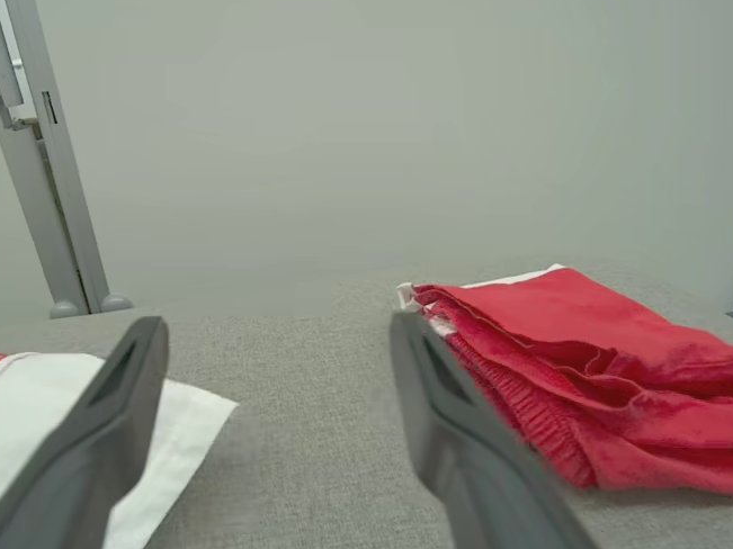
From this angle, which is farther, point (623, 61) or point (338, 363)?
point (623, 61)

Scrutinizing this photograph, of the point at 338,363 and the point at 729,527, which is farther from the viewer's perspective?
the point at 338,363

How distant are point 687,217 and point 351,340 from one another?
0.678 meters

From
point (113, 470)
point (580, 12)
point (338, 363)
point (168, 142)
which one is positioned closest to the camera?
point (113, 470)

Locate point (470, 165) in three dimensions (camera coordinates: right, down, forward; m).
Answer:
(0.128, -0.136, 0.739)

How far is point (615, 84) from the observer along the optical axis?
741 mm

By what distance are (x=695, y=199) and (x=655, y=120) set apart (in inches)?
5.55

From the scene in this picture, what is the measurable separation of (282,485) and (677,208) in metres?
0.773

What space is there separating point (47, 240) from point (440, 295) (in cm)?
54.3

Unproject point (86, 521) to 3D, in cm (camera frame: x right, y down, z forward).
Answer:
(-3.5, 3.2, 6.5)

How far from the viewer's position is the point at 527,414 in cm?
25.6

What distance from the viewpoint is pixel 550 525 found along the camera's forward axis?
7.0 cm

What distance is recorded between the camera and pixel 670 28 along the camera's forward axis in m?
0.727

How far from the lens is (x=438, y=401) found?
8.8 cm

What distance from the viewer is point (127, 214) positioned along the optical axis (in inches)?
25.65

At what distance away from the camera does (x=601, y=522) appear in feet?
0.793

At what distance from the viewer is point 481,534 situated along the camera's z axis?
7.2 centimetres

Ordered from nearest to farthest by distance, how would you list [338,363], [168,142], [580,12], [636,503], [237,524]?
1. [237,524]
2. [636,503]
3. [338,363]
4. [168,142]
5. [580,12]

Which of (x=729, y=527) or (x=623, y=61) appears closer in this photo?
(x=729, y=527)

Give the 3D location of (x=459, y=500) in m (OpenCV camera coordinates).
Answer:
(0.013, 0.031, 0.079)

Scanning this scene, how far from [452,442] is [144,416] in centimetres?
4.8

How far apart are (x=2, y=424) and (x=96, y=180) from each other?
0.482 m

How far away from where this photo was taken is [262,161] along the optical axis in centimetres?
66.7
